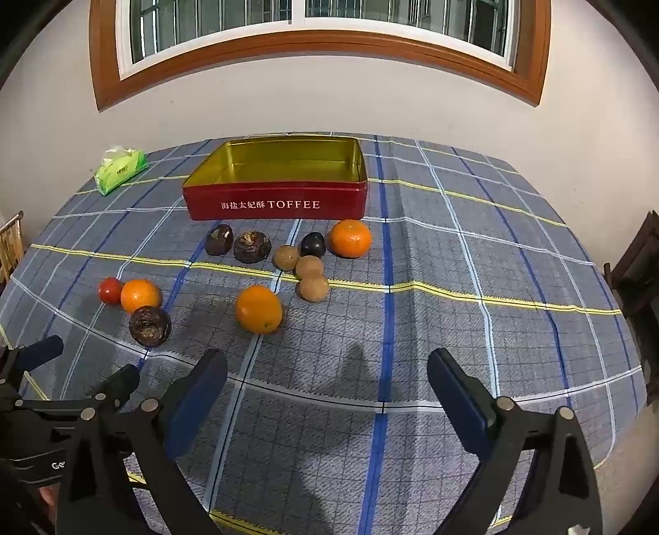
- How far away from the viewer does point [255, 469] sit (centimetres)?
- 12.8 centimetres.
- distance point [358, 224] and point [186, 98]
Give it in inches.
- 29.4 inches.
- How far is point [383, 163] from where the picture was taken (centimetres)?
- 42.3 centimetres.
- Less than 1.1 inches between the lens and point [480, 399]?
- No.
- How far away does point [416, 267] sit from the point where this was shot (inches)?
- 9.6 inches.
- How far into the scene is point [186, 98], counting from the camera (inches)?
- 21.3 inches.
